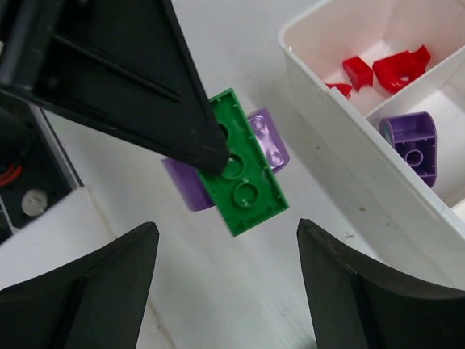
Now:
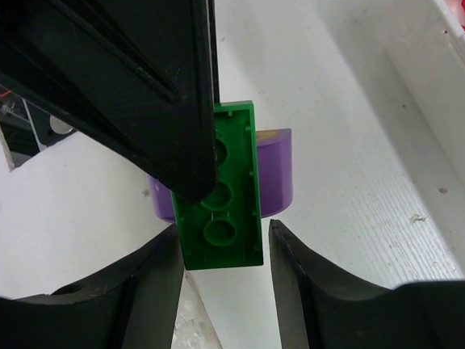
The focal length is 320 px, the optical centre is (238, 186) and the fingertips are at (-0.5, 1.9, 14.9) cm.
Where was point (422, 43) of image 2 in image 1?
[312, 99]
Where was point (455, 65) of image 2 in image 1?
[334, 111]
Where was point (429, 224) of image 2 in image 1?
[358, 238]
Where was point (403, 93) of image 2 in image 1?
[315, 138]
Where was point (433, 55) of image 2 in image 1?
[321, 106]
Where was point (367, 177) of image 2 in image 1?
[301, 208]
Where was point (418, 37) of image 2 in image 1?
[308, 95]
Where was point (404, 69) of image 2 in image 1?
[310, 119]
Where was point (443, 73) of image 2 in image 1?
[331, 118]
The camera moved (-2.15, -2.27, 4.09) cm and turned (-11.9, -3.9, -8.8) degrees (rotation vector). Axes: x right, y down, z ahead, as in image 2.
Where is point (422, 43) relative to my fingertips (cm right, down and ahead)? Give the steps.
In image 1: (312, 99)
Lens distortion: small
Without the rotation = (312, 99) rotated by (11.9, 3.9, 8.8) degrees = (362, 36)
Parallax in x = 362 − 422 = -60 px
Pixels from centre = 362 − 238 = 124 px
Depth = (focal length × move right − pixels from centre × move ahead) / parallax = (320 × (-2.15) − 124 × 4.09) / (-60) = (-688 − 507.16) / (-60) = -1195.16 / (-60) = 19.9 cm
Right of the camera ≈ 11.6 cm
Down from the camera ≈ -9.1 cm
Offset = (right, down, depth) − fingertips = (11.6, -9.1, 19.9) − (-0.5, 1.9, 14.9) = (12.1, -11.0, 5.0) cm
Would the fingertips close on that exact spot? no
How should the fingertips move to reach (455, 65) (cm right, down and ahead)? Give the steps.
In image 1: (334, 111)
Lens distortion: small
Without the rotation = (334, 111) rotated by (11.9, 3.9, 8.8) degrees = (383, 53)
Parallax in x = 383 − 455 = -72 px
Pixels from centre = 383 − 238 = 145 px
Depth = (focal length × move right − pixels from centre × move ahead) / parallax = (320 × (-2.15) − 145 × 4.09) / (-72) = (-688 − 593.05) / (-72) = -1281.05 / (-72) = 17.8 cm
Right of the camera ≈ 12.3 cm
Down from the camera ≈ -6.9 cm
Offset = (right, down, depth) − fingertips = (12.3, -6.9, 17.8) − (-0.5, 1.9, 14.9) = (12.8, -8.8, 2.9) cm
Would the fingertips close on that exact spot? no
